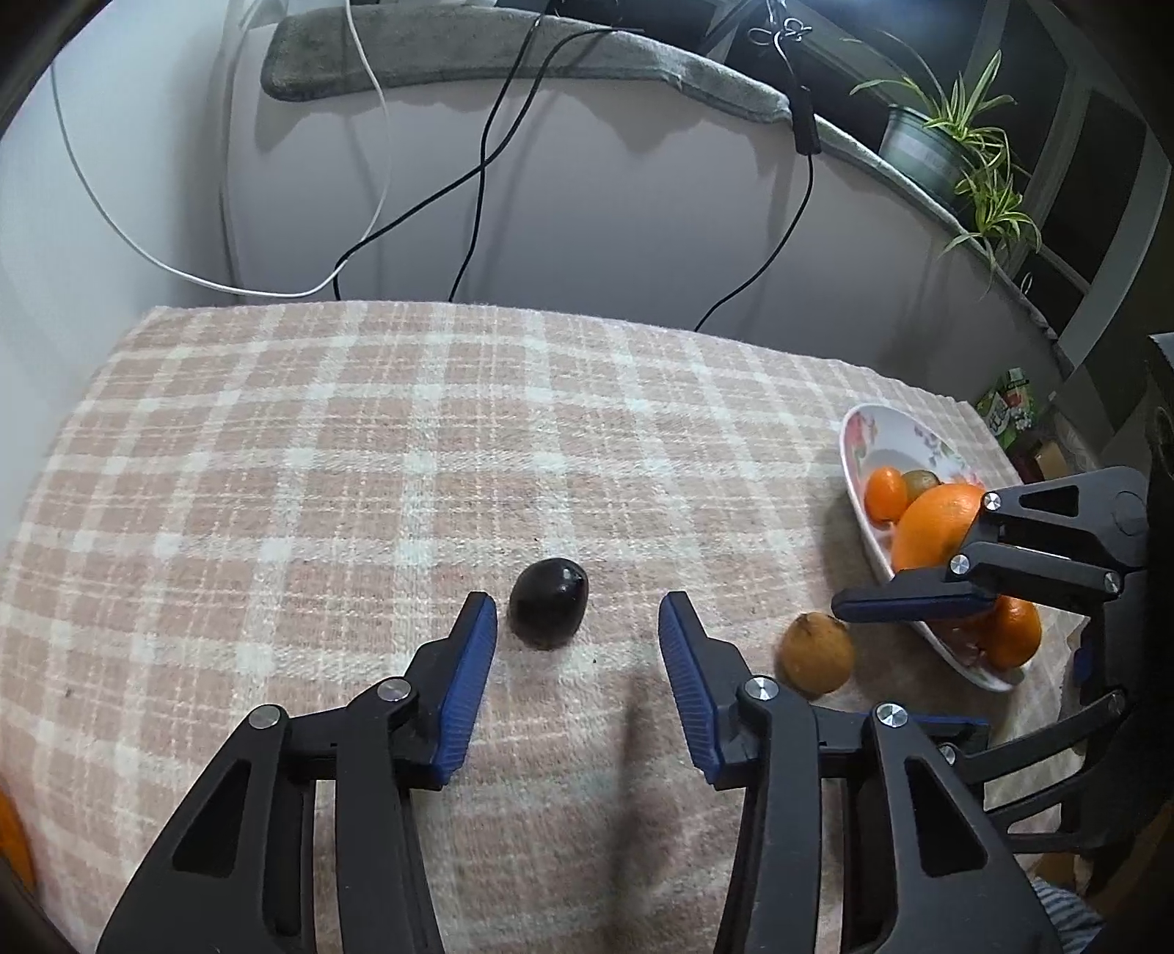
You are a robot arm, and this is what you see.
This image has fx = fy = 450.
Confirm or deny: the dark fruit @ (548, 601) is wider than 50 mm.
No.
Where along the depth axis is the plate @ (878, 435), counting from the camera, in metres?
0.219 m.
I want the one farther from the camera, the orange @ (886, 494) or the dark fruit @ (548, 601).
The orange.
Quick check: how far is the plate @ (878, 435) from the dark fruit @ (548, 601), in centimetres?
21.6 cm.
